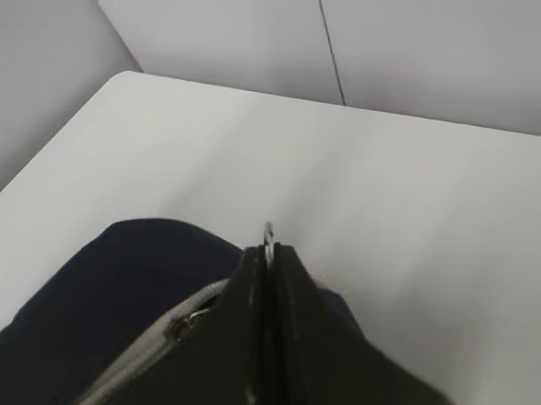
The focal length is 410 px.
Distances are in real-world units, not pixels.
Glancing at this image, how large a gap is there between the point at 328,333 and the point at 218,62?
1.859ft

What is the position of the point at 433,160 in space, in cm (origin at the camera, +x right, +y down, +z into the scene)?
(15.2, -2.4, 39.5)

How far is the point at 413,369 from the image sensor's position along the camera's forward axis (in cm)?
29.7

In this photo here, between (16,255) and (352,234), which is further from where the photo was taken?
(16,255)

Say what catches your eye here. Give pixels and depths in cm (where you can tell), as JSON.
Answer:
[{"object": "grey wall", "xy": [338, 42], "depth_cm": 44.0}, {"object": "bag", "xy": [128, 278]}]

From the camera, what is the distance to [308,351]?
6.9 centimetres

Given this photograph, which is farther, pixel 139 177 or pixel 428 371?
pixel 139 177

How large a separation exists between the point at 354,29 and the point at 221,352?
0.402 metres

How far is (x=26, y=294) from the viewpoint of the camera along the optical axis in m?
0.474

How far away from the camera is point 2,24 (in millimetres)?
598

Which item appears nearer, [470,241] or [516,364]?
[516,364]

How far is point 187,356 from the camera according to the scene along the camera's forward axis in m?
0.068

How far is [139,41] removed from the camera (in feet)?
2.229

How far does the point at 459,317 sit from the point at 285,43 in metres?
0.341

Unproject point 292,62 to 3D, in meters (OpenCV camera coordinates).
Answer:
(0.024, -0.151, 0.507)

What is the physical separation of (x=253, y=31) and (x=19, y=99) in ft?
1.326

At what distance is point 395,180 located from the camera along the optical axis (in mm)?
396

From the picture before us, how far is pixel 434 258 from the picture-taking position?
13.34 inches
